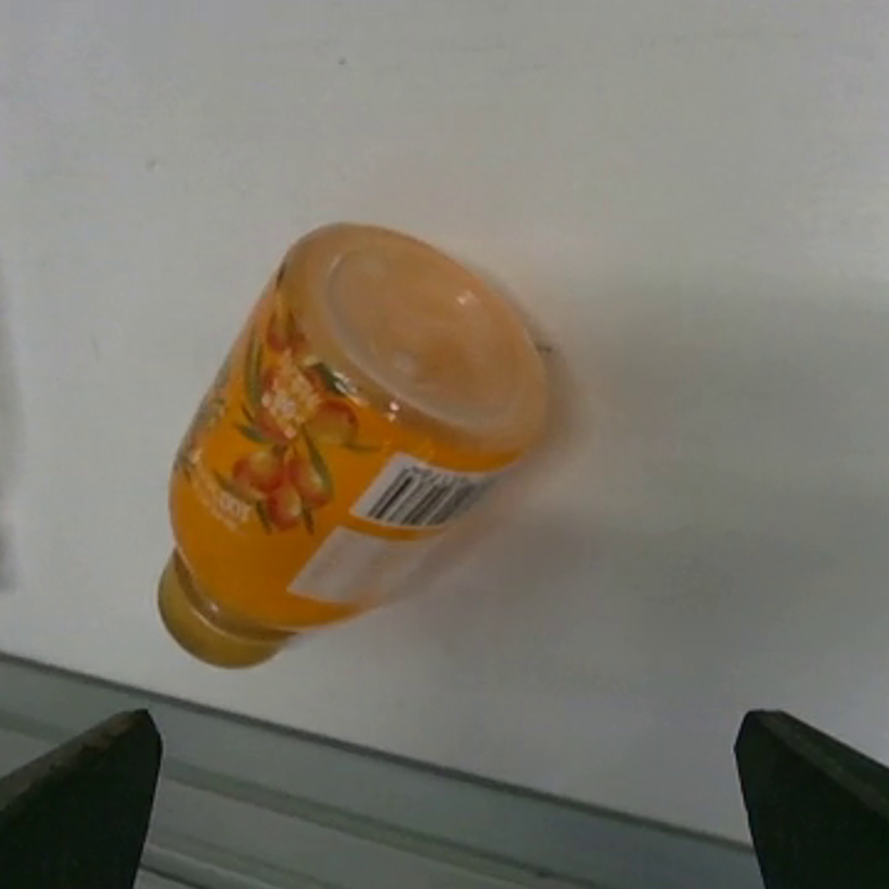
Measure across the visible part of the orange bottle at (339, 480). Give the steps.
Real size ≈ 11.7 cm
Opposite edges: (231, 666), (466, 266)
Size in the image = sqrt((466 - 231)^2 + (666 - 266)^2) = 464 px
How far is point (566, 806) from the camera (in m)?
0.259
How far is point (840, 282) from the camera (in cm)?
20.2
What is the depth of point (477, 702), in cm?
26.4
